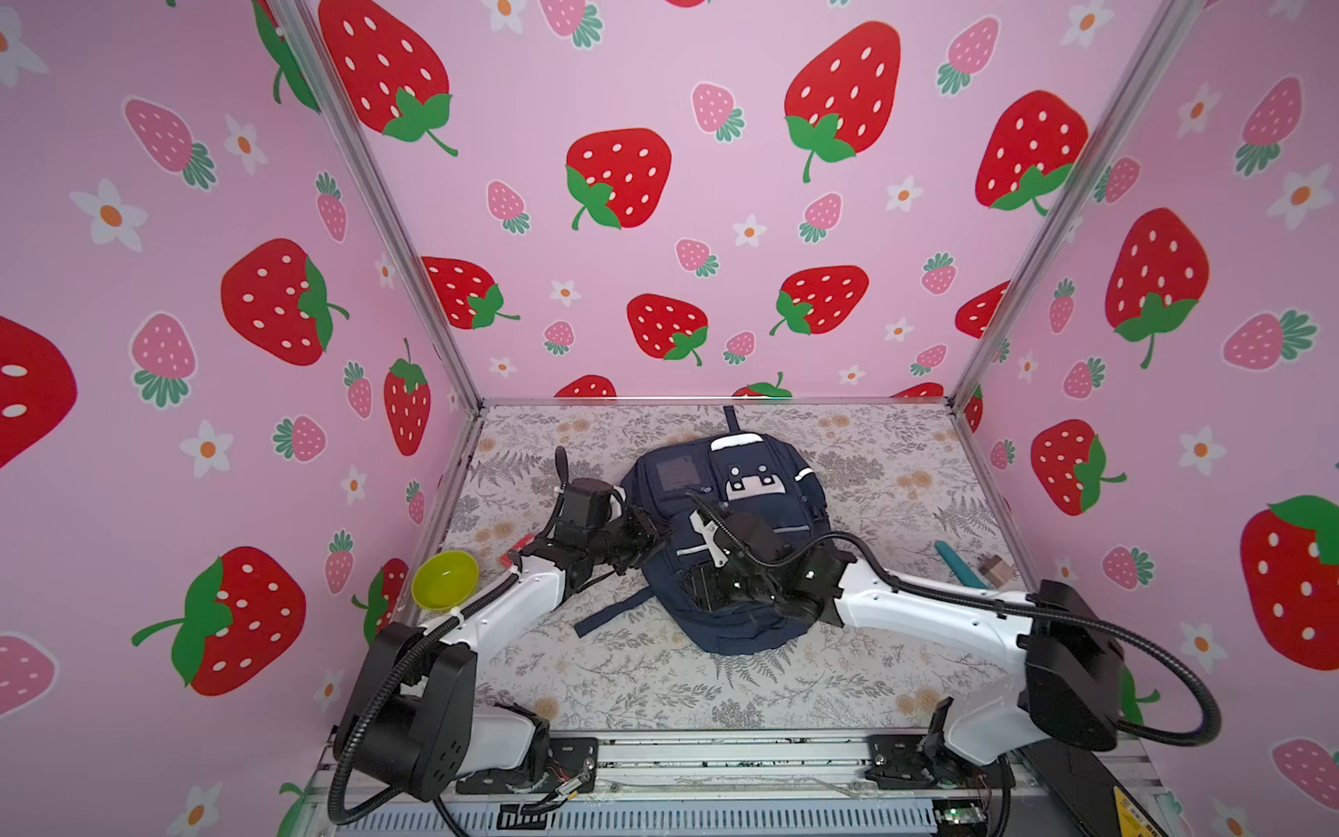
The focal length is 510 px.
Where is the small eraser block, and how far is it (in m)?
(999, 572), 0.934 m
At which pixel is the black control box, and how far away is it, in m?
(1079, 792), 0.710 m
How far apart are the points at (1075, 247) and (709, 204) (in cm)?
66.5
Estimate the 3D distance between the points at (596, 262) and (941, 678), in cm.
97.1
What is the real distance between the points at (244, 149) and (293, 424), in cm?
34.8
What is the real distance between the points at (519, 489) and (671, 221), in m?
0.62
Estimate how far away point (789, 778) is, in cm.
74.6
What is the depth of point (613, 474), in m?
1.10
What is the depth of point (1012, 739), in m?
0.56
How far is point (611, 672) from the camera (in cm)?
84.4
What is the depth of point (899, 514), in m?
1.04
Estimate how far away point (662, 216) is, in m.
0.94
